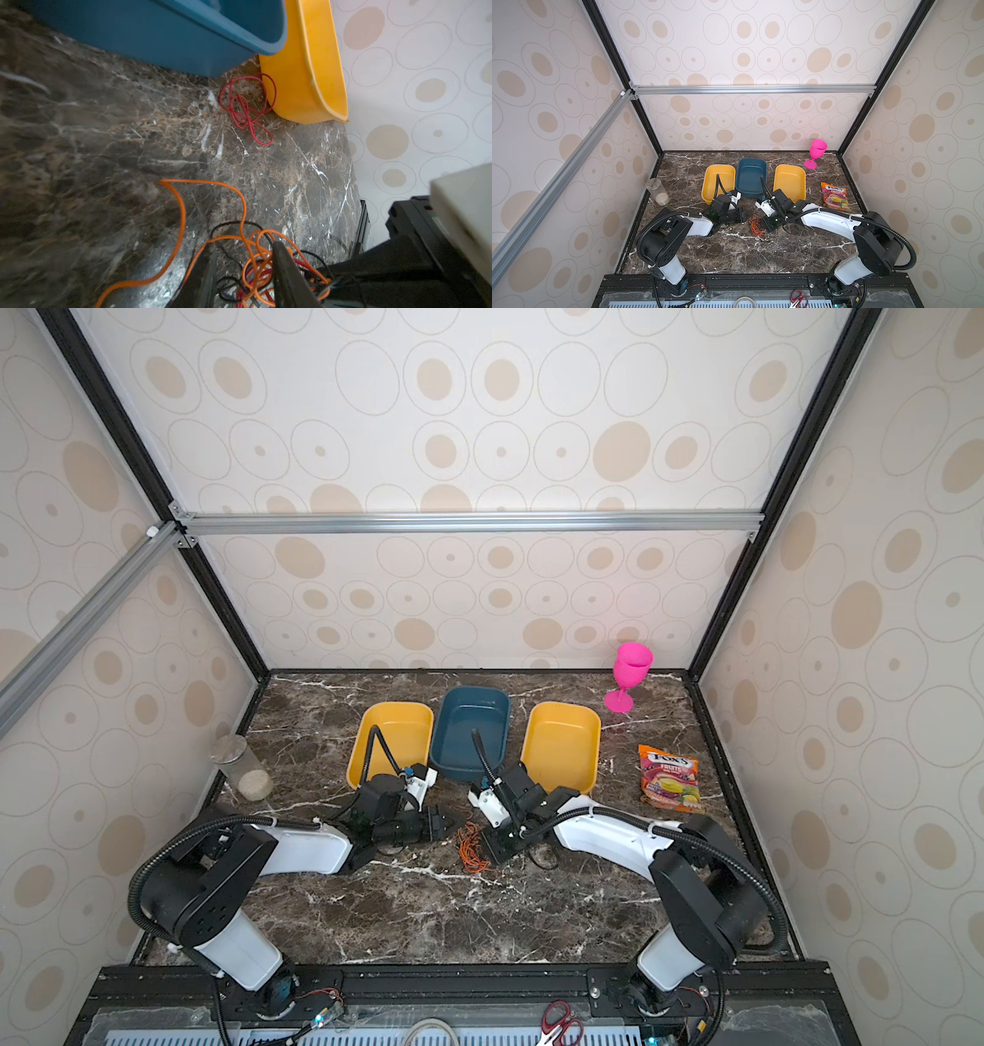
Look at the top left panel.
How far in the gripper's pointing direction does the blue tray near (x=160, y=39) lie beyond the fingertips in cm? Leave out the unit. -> 4.3
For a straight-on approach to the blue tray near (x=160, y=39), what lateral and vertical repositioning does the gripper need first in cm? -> left by 4.2, then up by 9.7
